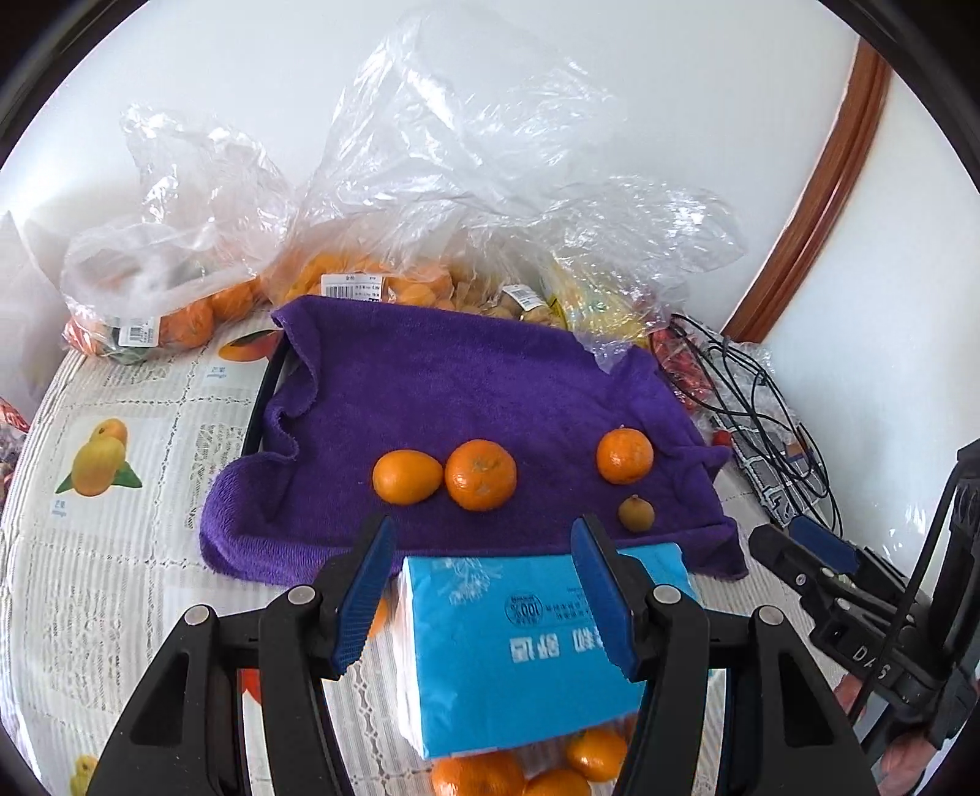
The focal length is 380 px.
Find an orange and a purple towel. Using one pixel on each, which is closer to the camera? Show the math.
Orange: at (481, 471), depth ~ 21.6 cm
Purple towel: at (386, 377), depth ~ 28.0 cm
Depths: 21.6 < 28.0
Answer: orange
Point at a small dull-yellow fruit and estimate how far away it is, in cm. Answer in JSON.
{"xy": [637, 515], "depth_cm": 24.2}
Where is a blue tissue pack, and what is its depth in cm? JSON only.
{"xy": [501, 662], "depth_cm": 12.5}
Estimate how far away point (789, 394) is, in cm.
50.8
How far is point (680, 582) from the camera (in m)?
0.171
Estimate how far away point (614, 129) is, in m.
0.310
